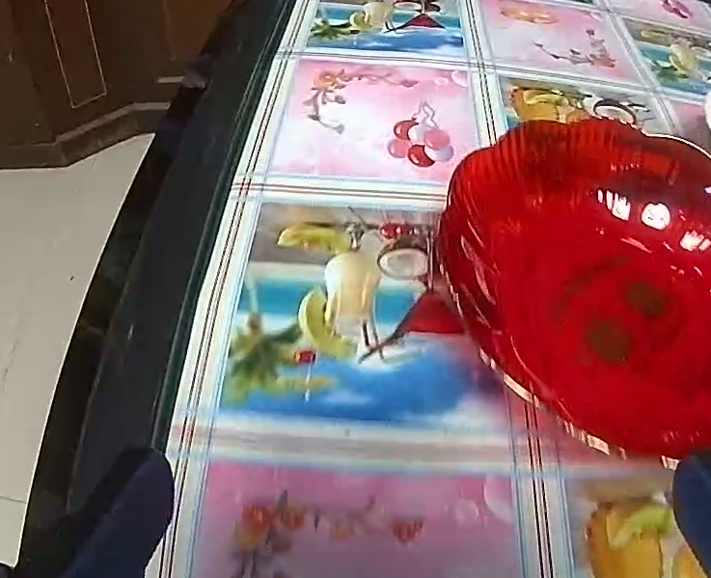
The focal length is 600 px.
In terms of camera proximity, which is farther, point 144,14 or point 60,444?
point 144,14

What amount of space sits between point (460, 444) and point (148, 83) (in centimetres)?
146.3

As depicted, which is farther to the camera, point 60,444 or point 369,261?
point 369,261

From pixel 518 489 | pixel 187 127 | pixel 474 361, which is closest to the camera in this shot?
pixel 518 489

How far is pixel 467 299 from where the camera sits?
0.749 ft

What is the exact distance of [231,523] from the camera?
21.3 cm

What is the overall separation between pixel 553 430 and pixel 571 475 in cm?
2.2

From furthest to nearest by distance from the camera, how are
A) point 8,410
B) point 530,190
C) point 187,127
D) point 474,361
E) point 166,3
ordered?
point 166,3, point 8,410, point 187,127, point 530,190, point 474,361

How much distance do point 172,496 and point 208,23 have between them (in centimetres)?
140.2

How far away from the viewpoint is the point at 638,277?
291 millimetres

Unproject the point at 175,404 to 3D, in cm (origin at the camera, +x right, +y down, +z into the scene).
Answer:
(-7.8, 4.9, 24.4)

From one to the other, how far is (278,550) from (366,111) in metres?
0.273

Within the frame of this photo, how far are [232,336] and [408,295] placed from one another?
85mm

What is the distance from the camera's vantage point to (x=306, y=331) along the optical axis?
0.269 meters

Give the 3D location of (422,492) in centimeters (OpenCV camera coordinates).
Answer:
(2.5, 8.0, 22.4)

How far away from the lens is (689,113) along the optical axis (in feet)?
1.308

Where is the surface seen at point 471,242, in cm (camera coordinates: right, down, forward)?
(4.9, -2.0, 24.9)

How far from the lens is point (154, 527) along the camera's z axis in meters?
0.103

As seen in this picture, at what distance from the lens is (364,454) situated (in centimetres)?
23.4

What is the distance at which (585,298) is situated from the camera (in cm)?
28.2

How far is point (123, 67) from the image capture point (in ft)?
4.532

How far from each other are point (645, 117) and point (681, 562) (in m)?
0.318

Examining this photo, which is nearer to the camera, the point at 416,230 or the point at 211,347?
the point at 211,347
